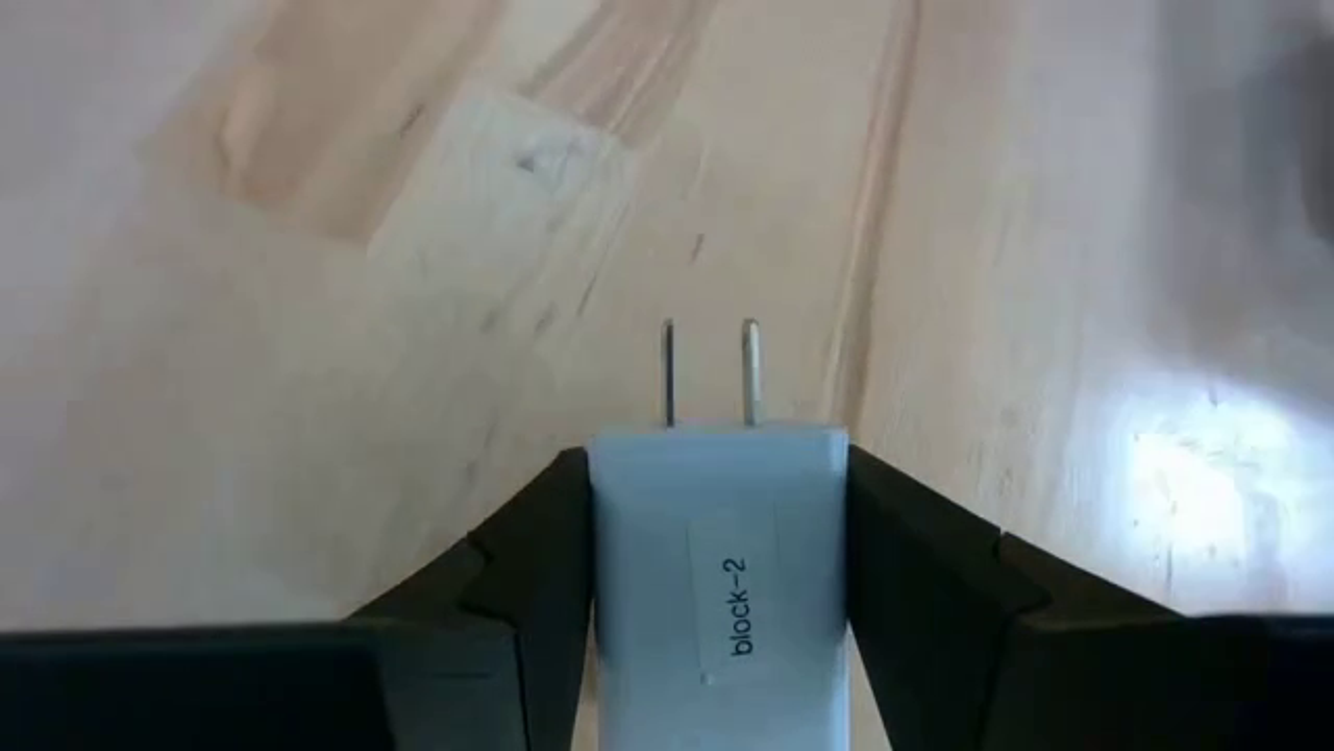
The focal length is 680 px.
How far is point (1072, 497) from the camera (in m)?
0.151
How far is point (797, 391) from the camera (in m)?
0.141
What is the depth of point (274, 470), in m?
0.110
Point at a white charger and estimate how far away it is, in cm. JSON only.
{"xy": [715, 499], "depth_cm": 8.9}
